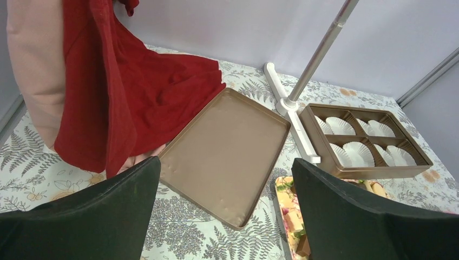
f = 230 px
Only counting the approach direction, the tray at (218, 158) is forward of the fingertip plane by 189 mm.
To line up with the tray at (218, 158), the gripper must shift left.
